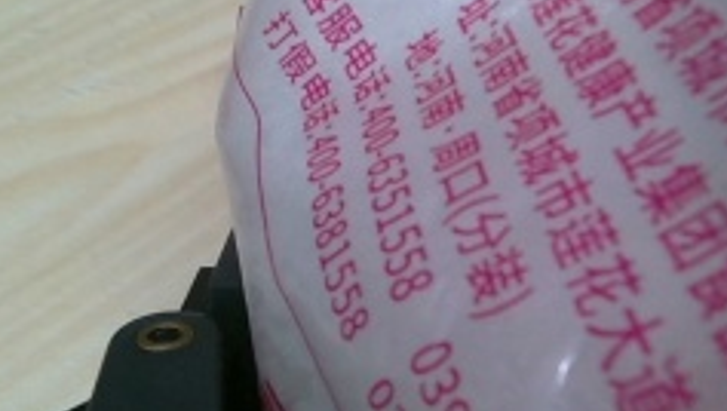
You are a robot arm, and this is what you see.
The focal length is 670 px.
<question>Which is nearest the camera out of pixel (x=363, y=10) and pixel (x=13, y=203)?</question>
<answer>pixel (x=363, y=10)</answer>
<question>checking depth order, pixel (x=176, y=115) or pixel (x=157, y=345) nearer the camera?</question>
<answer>pixel (x=157, y=345)</answer>
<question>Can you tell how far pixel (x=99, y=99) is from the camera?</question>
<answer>6.9 inches</answer>
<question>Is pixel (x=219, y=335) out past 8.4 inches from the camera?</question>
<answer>no</answer>
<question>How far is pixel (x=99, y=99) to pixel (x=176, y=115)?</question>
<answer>0.9 inches</answer>
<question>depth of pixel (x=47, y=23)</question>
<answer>7.6 inches</answer>
